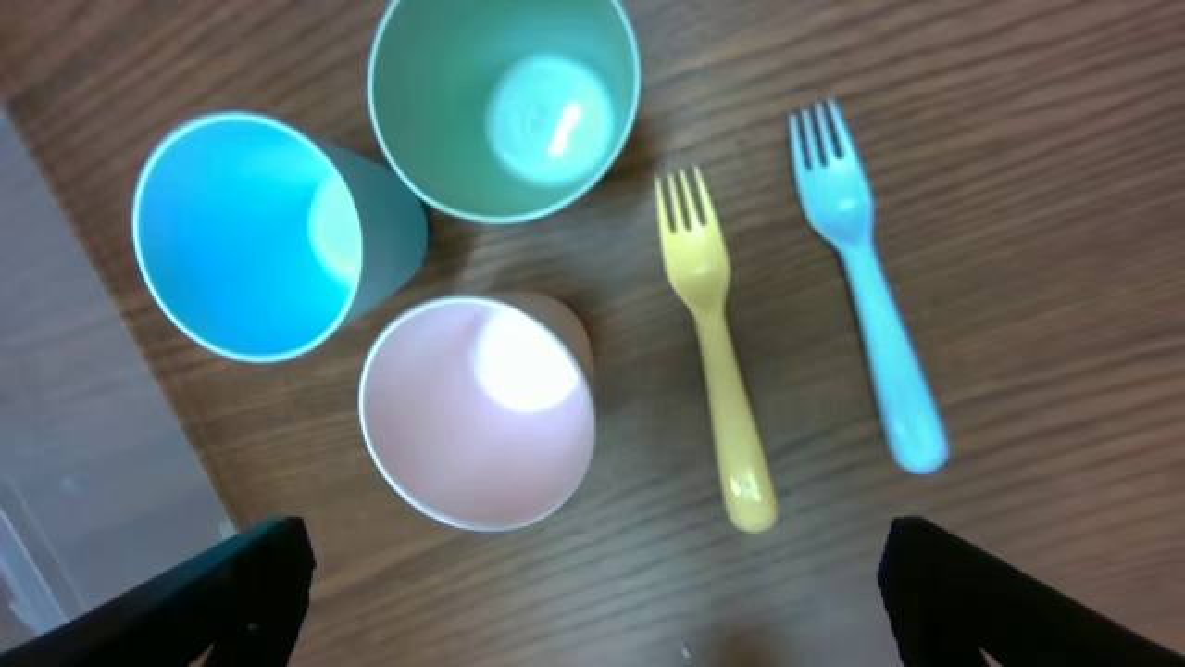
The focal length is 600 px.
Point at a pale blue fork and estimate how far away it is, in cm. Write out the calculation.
Position in the image: (828, 169)
Edges: (806, 107), (928, 473)
Apparent size = √((928 - 806)² + (473 - 107)²) = 386 px
Real size ≈ 15.8 cm
Depth = focal length × real size / apparent size = 600 × 15.8 / 386 = 24.6 cm
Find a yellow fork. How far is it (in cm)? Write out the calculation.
Position in the image: (693, 241)
Edges: (678, 172), (750, 530)
Apparent size = √((750 - 678)² + (530 - 172)²) = 365 px
Real size ≈ 15.8 cm
Depth = focal length × real size / apparent size = 600 × 15.8 / 365 = 26.0 cm
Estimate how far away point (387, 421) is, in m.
0.198
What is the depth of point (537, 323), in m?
0.180
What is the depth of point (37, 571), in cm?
32.9
